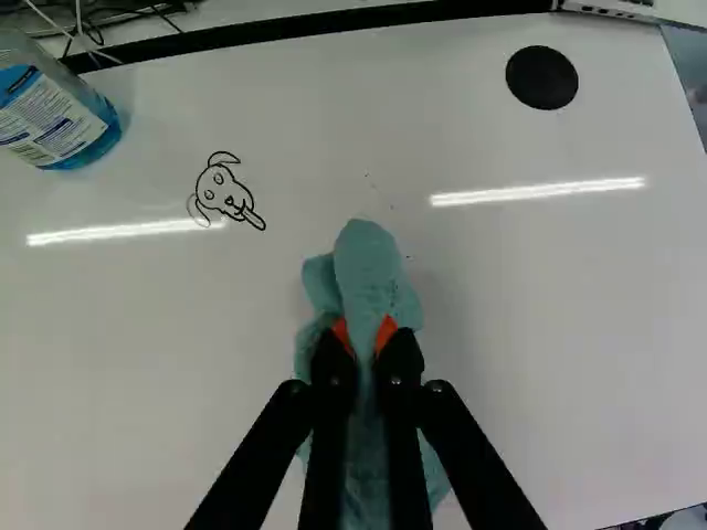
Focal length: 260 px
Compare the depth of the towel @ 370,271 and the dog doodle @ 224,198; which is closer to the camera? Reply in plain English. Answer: The towel, I think.
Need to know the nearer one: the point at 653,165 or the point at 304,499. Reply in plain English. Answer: The point at 304,499 is the nearer one.
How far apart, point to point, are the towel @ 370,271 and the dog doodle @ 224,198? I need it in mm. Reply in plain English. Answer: Somewhere around 232 mm.
